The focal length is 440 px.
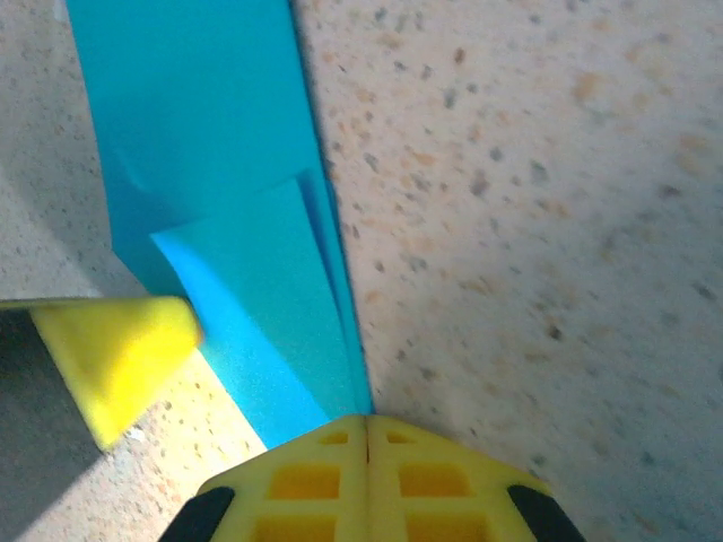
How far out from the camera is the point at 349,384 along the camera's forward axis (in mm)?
96

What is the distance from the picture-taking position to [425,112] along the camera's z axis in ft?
0.27

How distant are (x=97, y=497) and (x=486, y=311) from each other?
0.642ft

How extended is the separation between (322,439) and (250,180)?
0.205ft

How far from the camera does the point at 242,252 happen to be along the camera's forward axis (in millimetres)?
111

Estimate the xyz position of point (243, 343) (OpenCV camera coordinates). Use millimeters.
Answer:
(-31, 18, 115)

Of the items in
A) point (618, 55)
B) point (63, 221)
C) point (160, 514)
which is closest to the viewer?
point (618, 55)

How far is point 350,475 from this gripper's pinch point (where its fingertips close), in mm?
26

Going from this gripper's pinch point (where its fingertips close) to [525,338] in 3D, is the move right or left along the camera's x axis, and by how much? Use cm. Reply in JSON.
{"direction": "right", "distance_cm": 2.6}

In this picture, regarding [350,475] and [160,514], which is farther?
[160,514]

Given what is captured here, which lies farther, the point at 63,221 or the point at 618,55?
the point at 63,221

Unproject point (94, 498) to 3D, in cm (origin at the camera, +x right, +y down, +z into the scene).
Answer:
(-11.7, 9.7, 19.0)

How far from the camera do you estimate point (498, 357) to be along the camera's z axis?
3.03 inches

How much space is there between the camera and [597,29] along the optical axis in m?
0.06

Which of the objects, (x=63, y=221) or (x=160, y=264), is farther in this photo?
(x=63, y=221)

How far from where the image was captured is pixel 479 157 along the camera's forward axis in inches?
2.99

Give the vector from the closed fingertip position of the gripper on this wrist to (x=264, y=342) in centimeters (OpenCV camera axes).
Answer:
(-2.6, -1.8, 1.7)

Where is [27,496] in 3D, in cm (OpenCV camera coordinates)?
(-6.8, 4.5, 8.9)

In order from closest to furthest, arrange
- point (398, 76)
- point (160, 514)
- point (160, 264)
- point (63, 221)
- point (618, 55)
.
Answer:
point (618, 55) < point (398, 76) < point (160, 264) < point (160, 514) < point (63, 221)

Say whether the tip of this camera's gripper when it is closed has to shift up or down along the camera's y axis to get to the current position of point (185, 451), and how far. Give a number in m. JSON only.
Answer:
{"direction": "down", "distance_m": 0.022}

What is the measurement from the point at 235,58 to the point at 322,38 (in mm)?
25

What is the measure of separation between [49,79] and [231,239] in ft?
0.45

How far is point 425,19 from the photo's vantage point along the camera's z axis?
0.08 m

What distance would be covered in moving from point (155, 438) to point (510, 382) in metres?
0.13

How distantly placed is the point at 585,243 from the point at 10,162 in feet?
0.85

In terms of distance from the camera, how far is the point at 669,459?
6.3 centimetres

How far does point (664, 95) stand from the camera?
0.06m
